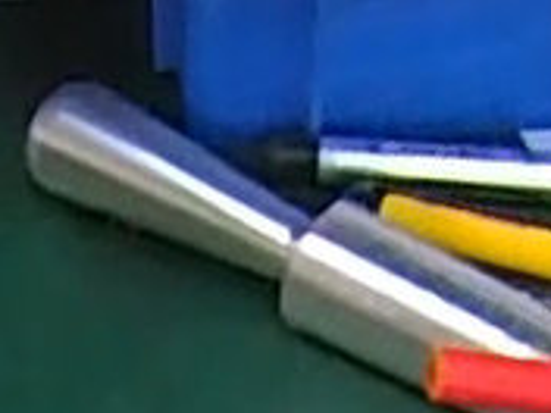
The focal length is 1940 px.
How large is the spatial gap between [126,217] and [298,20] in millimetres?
49

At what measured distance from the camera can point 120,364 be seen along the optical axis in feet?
1.114

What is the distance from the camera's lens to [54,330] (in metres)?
0.344

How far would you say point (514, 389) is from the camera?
30.0cm

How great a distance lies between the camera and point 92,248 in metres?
0.359

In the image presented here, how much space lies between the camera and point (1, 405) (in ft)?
1.090

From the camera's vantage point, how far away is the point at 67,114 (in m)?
0.357

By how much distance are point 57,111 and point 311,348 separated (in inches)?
2.56

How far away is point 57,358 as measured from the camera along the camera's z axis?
0.339 m

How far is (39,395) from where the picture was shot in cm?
33.2

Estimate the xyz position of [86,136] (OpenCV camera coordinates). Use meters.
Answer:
(-0.035, -0.013, 0.357)

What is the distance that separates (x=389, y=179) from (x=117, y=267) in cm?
5.5

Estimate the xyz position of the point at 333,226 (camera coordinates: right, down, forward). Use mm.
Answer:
(10, 4, 336)

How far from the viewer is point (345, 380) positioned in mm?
339

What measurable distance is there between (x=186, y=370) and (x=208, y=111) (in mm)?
75

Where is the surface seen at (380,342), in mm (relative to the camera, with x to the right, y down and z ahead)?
(18, 24, 337)
